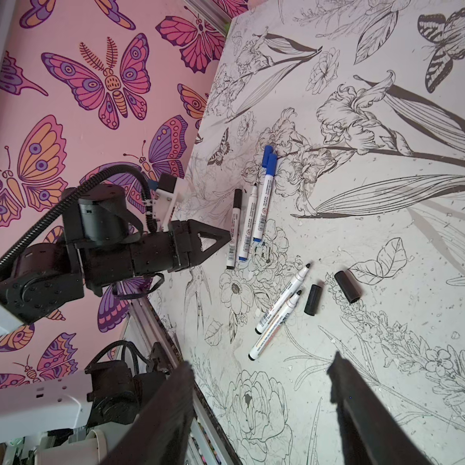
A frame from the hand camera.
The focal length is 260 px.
Prompt: How much reach is still needed along the approach axis to get level with the blue pen at (269, 157)?
Response: Approximately 14.6 inches.

Prompt: How distant is the black pen cap at (350, 289) from the gripper fingertips?
Response: Approximately 8.7 inches.

Prompt: The blue pen at (269, 157), left or right of the fingertips, and how much?
Response: Right 0.7 inches.

